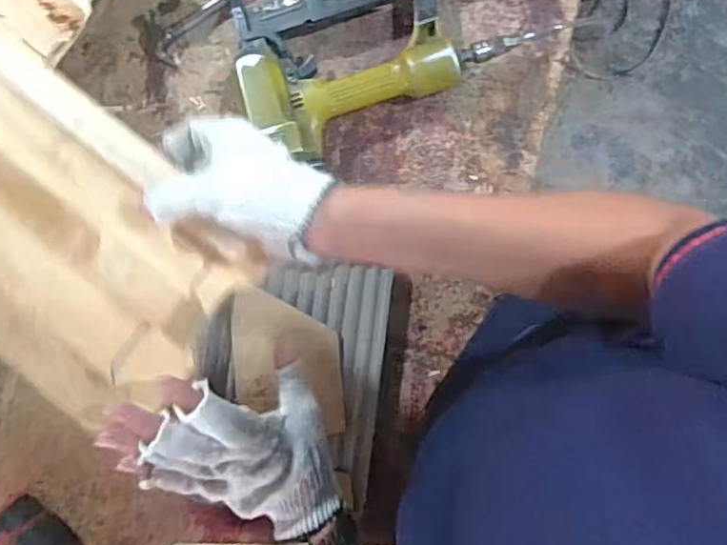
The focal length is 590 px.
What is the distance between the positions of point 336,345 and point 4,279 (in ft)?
1.15

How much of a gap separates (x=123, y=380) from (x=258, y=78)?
13.35 inches

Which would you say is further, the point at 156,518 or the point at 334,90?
the point at 156,518

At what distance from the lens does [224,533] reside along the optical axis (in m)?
0.73

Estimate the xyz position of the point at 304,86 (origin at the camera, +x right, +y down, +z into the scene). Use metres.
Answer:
(-0.066, -0.209, 0.631)

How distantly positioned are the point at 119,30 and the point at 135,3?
1.54 inches

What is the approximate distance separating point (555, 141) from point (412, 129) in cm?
79.3

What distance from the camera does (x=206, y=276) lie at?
1.416 feet

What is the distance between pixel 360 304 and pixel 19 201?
0.37 meters

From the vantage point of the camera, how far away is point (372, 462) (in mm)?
685

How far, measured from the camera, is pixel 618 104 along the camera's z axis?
130.4 cm

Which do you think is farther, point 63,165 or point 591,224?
point 63,165

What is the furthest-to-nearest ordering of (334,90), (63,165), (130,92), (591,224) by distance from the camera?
(130,92) > (334,90) > (63,165) > (591,224)

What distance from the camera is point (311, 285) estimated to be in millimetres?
694

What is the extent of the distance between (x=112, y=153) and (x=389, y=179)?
344mm

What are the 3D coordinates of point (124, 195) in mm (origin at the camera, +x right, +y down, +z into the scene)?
(-175, -59, 431)

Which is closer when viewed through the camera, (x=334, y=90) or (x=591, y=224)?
(x=591, y=224)

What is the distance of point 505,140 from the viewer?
0.66 m

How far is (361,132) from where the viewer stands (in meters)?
0.68

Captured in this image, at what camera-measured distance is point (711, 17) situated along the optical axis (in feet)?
4.12

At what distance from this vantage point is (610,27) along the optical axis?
1.28m

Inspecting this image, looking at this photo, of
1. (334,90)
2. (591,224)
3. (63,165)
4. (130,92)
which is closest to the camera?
(591,224)

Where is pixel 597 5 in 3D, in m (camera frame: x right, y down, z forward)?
(0.545, -0.623, 1.274)
